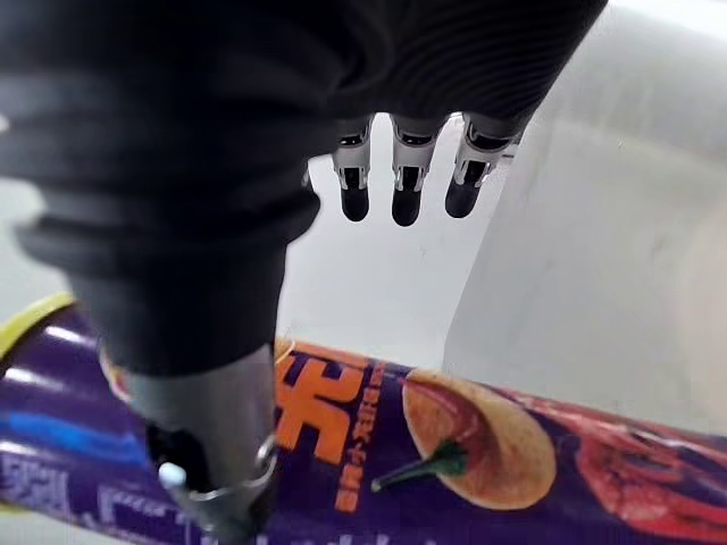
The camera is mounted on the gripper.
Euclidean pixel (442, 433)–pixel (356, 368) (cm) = 3.2
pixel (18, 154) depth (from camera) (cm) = 4.4
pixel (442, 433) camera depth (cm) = 10.1
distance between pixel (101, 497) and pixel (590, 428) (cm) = 14.3
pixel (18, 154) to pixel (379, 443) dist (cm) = 9.7
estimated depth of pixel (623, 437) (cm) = 10.5
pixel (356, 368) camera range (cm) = 11.3
